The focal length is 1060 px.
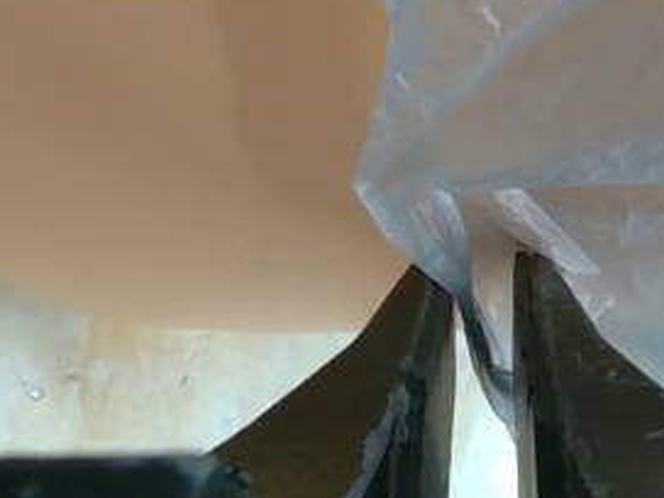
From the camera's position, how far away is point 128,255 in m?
0.215

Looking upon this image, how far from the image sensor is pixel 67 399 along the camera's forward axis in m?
0.273

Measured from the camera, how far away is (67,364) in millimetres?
273

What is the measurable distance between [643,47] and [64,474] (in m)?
0.115

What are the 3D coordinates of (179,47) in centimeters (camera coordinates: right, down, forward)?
(-2.5, -3.4, 17.9)

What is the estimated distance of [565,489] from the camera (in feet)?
0.258

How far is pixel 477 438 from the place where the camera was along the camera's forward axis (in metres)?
0.409

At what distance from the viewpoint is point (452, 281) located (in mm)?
137

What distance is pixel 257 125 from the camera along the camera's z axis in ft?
0.604

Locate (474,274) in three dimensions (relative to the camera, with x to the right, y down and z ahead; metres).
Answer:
(0.020, 0.003, 0.143)

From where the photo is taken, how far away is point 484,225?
0.141 metres

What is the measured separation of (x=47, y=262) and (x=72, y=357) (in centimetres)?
5.6

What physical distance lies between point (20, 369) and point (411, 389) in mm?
185

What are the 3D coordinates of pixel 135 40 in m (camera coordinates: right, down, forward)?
(-0.032, -0.035, 0.180)

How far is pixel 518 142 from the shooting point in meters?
0.139
